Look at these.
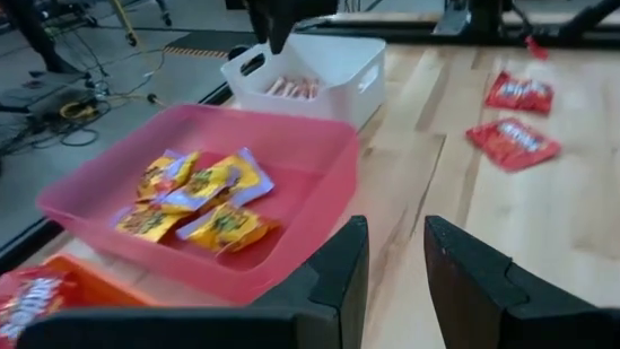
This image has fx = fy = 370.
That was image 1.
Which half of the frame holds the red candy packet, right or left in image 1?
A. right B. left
B
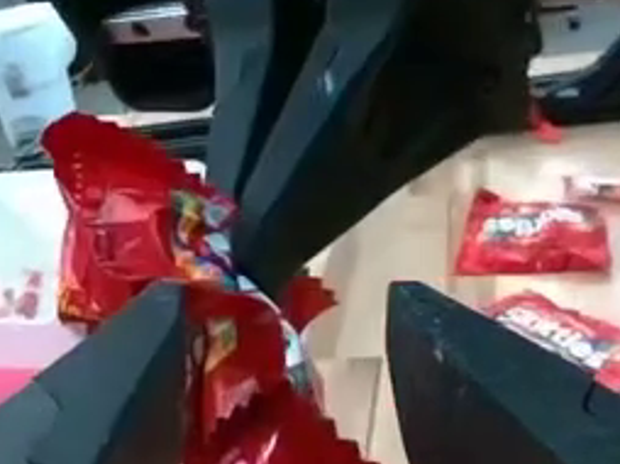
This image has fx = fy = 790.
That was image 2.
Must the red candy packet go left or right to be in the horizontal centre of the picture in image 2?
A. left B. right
A
